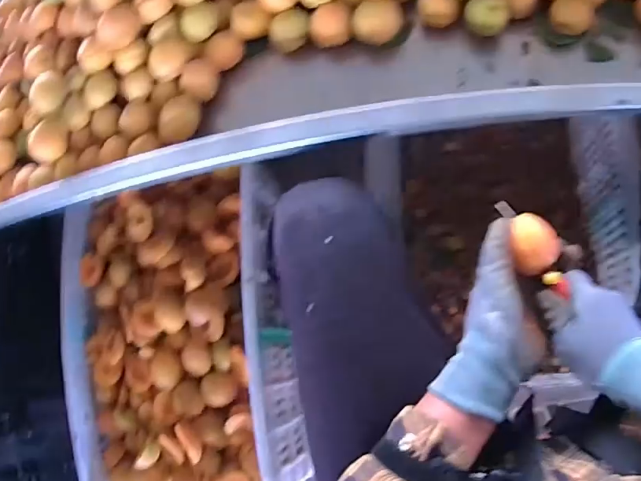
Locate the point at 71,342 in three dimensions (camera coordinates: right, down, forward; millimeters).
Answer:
(-420, 150, 706)

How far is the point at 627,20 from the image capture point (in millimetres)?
439

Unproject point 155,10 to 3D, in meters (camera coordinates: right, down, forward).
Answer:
(-0.209, -0.259, 0.497)

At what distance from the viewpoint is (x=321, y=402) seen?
0.399 m

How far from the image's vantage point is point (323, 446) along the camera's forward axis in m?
0.404

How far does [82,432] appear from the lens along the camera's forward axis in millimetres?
671

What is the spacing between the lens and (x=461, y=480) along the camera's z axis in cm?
32.3

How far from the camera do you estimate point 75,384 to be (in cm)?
68.7

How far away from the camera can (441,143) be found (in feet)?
2.835

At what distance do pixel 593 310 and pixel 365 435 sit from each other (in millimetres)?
214

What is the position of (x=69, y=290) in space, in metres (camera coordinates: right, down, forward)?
(-0.426, 0.071, 0.724)

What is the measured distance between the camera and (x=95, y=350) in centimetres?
69.8

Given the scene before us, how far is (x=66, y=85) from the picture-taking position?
525 millimetres
